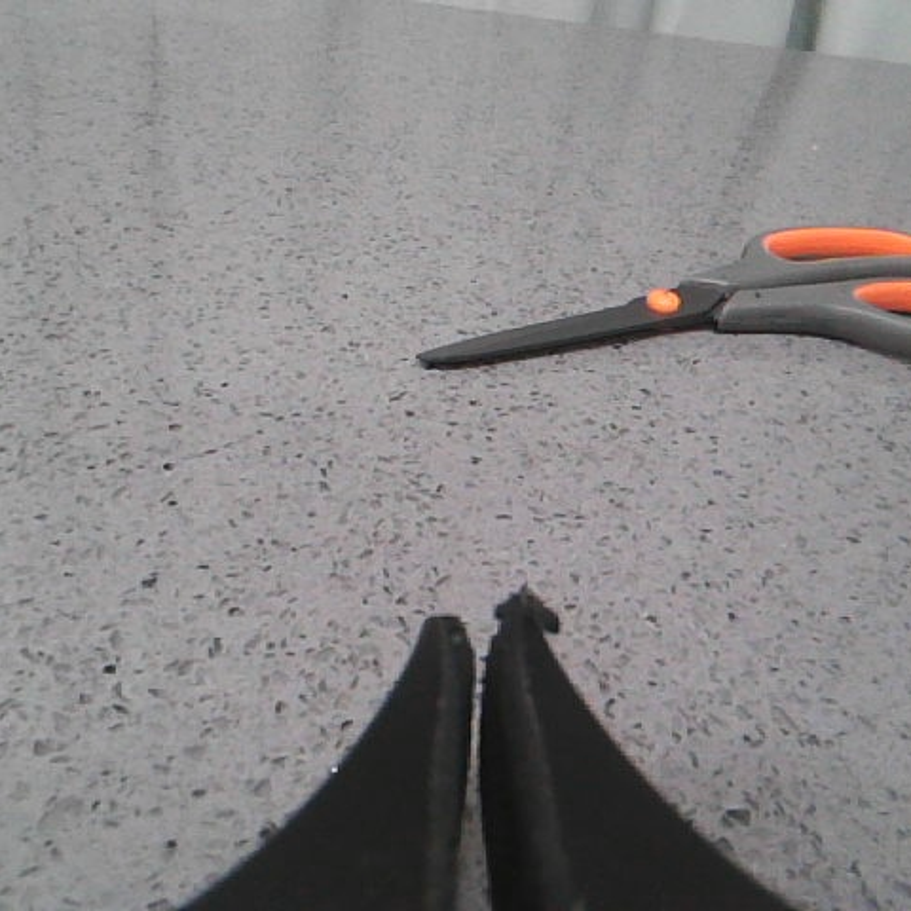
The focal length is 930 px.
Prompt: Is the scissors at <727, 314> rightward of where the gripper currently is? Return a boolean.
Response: True

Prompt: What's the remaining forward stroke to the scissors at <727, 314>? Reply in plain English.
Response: The scissors at <727, 314> lies ahead of the gripper tips, along the gripper axis, by 181 mm.

